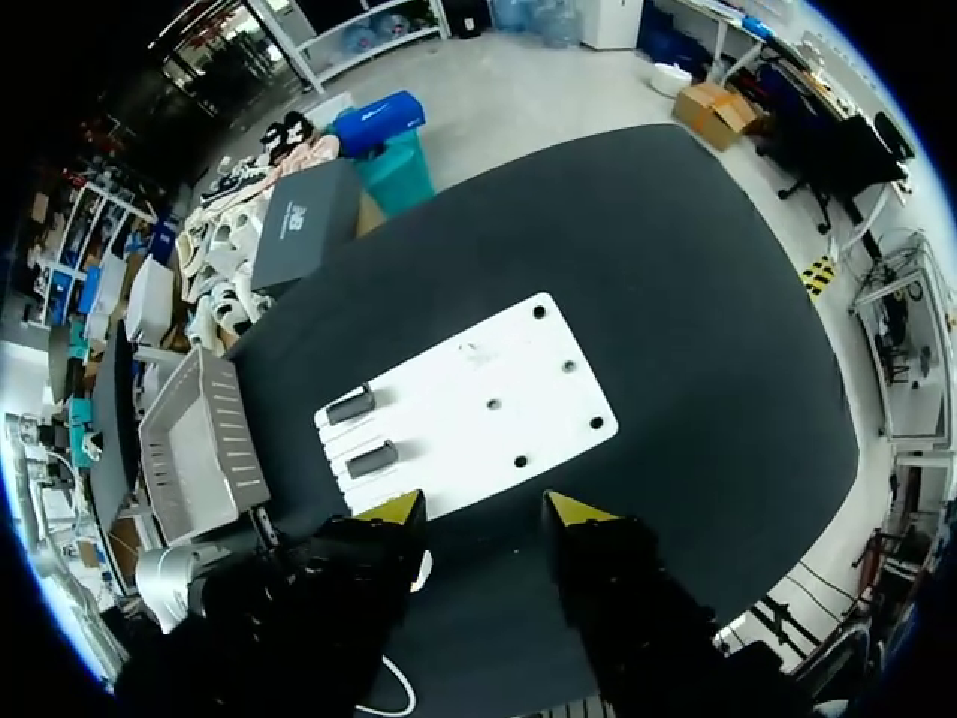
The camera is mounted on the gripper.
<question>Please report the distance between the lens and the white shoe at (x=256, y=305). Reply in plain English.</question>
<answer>The estimated depth of the white shoe at (x=256, y=305) from the camera is 0.623 meters.</answer>
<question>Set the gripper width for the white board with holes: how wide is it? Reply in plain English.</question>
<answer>Width-wise, the white board with holes comes in at 0.158 meters.</answer>
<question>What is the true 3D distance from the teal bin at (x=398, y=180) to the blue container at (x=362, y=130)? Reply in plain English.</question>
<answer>The real-world distance between the teal bin at (x=398, y=180) and the blue container at (x=362, y=130) is approximately 0.257 meters.</answer>
